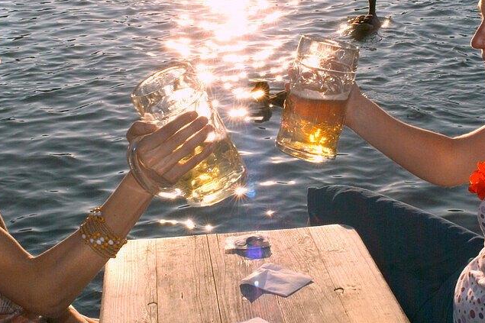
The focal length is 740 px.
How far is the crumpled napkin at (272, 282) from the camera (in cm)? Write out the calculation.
Endpoints: (241, 283), (312, 279)
Physical size ≈ 29.1 cm
Apparent size = √((312 - 241)² + (283 - 279)²) = 71 px
Distance = focal length × physical size / apparent size = 740 × 29.1 / 71 = 303.3 cm
